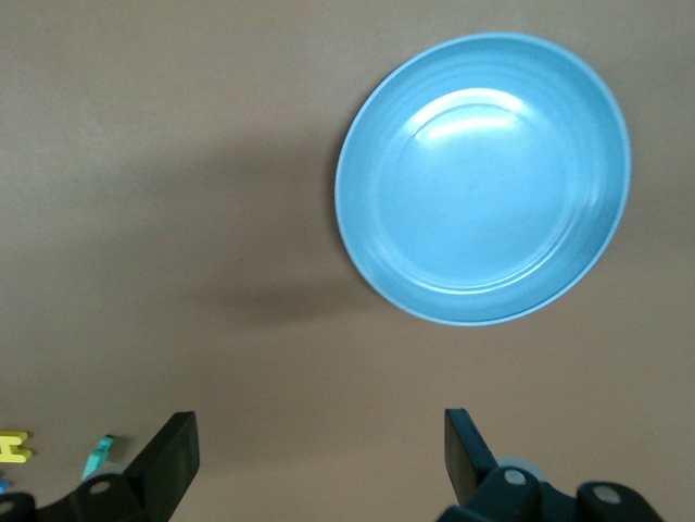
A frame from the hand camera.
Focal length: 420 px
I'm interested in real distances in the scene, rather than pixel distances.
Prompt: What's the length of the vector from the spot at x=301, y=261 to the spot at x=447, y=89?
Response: Roughly 16.1 centimetres.

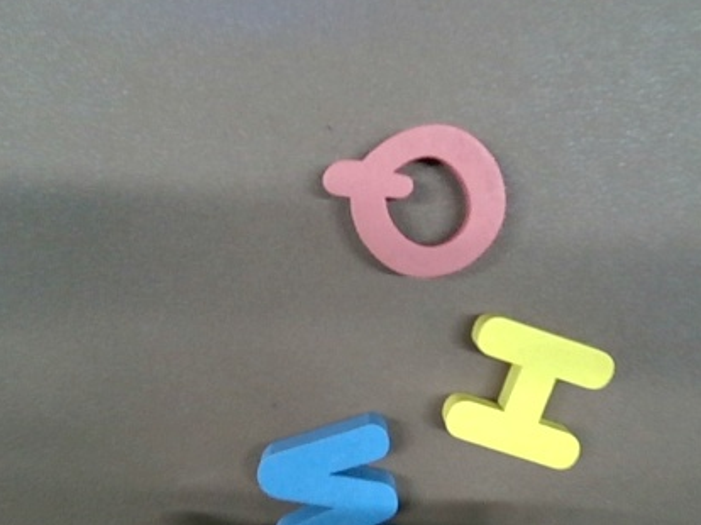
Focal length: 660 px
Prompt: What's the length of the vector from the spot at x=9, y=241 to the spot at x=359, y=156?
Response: Roughly 8.2 centimetres.

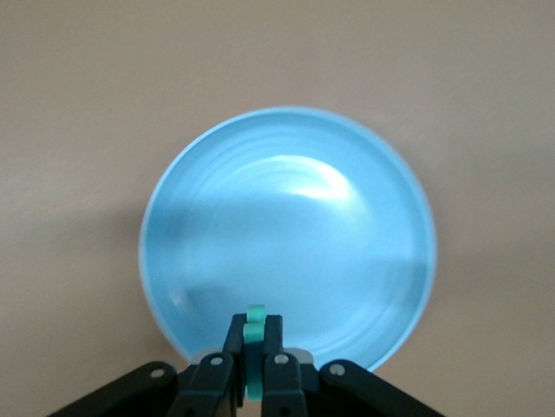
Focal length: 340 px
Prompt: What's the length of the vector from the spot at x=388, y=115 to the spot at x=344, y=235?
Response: Roughly 9.1 centimetres.

